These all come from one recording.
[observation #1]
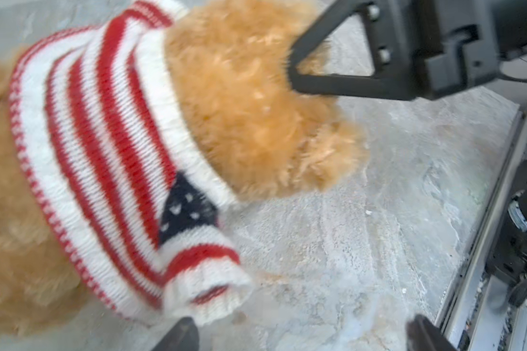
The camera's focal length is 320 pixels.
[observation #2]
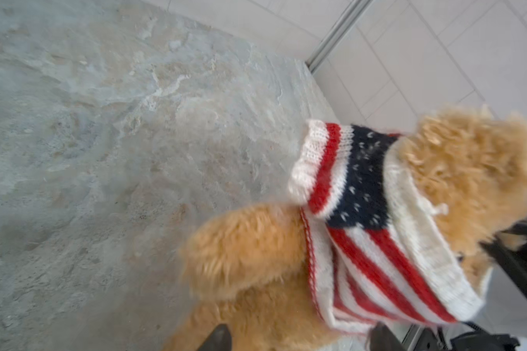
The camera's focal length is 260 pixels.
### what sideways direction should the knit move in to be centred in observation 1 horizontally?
right

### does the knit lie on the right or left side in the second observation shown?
right

